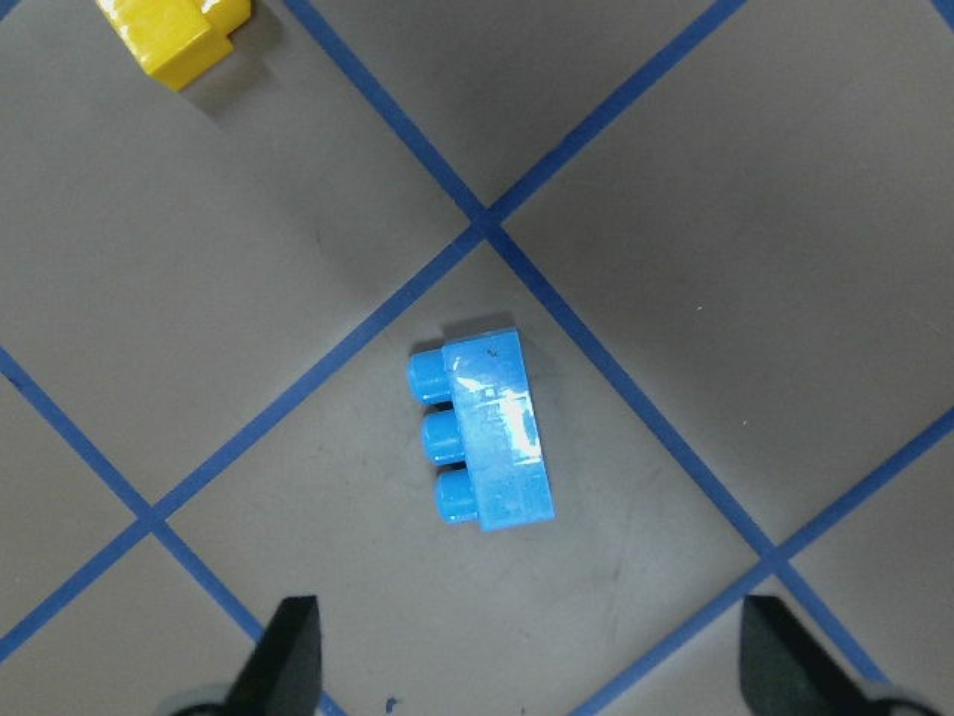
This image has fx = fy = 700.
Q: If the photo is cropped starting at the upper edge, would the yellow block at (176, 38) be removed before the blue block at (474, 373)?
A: Yes.
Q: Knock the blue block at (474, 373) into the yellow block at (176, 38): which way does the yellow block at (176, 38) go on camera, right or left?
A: Left.
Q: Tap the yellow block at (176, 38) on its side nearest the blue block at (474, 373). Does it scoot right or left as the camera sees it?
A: Left.
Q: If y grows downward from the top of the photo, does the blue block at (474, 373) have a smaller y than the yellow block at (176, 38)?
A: No.
